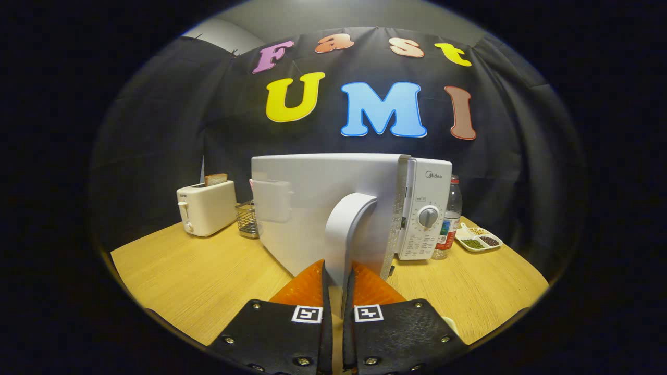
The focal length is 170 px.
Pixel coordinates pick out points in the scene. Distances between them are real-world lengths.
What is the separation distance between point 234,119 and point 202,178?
0.44m

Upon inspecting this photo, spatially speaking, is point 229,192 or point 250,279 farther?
point 229,192

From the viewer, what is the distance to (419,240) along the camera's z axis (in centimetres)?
31.5

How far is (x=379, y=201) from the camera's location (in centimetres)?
11.3

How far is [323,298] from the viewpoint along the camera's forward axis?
7.9cm

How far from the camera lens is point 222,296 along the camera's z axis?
0.20m

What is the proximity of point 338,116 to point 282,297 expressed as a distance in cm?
71.1

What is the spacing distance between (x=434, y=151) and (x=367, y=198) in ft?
2.09

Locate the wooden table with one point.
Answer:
(198,282)

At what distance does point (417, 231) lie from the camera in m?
0.31

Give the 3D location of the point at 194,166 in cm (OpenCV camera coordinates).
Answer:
(-82.8, -18.2, 71.5)

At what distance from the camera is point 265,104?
2.220ft

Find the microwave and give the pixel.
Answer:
(334, 208)

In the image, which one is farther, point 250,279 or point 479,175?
point 479,175

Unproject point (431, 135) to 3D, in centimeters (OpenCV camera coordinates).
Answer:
(37.4, -27.0, 57.6)

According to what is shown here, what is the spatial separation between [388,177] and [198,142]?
1.09m

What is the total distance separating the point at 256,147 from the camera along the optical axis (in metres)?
0.73

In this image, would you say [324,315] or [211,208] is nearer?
[324,315]

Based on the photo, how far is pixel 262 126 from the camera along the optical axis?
701mm
